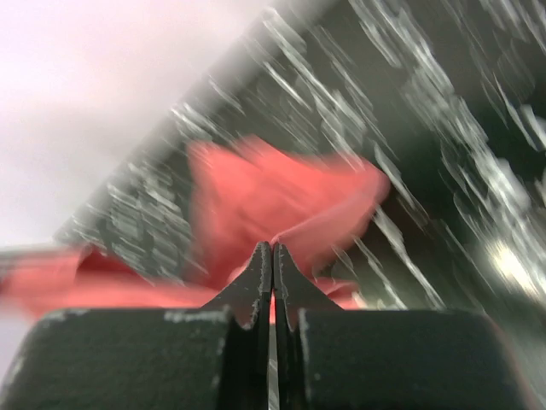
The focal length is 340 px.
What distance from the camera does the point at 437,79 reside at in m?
0.397

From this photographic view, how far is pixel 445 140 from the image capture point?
0.387m

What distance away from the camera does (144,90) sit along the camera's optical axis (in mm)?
489

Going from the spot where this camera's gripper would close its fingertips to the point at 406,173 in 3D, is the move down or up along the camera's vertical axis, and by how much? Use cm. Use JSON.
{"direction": "up", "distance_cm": 6.2}

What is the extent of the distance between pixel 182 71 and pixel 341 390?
1.718 ft

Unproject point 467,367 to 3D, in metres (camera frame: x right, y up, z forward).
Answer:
(0.018, -0.015, 0.031)

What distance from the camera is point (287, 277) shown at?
10.3 centimetres

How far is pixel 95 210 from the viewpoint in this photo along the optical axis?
0.734 meters

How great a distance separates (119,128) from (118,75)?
0.112 meters

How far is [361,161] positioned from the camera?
44.1 cm

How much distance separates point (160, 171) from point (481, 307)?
0.581 metres

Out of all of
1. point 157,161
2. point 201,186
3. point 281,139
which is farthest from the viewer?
point 157,161

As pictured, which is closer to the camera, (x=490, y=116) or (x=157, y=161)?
(x=490, y=116)

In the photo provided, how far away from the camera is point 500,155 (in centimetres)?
35.6

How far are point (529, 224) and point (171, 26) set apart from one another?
467mm

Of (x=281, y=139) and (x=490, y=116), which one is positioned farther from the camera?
(x=281, y=139)

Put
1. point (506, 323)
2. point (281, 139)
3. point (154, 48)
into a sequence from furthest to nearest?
1. point (281, 139)
2. point (154, 48)
3. point (506, 323)

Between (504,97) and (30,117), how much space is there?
23.13 inches

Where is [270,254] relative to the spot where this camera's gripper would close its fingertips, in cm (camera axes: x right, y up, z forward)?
(0.0, 0.2, -1.8)

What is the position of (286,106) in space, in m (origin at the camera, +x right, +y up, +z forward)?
(0.015, 0.157, 0.514)

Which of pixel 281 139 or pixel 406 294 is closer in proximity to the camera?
pixel 406 294

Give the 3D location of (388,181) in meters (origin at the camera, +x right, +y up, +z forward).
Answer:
(0.141, 0.034, 0.420)

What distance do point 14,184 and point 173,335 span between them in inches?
26.49

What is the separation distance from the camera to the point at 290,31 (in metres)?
0.500

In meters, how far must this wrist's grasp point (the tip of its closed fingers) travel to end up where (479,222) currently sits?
0.309

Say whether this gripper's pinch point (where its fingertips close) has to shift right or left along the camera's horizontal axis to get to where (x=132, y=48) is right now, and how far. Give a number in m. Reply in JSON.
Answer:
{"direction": "left", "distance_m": 0.180}

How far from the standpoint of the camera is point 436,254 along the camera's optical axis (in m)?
0.384
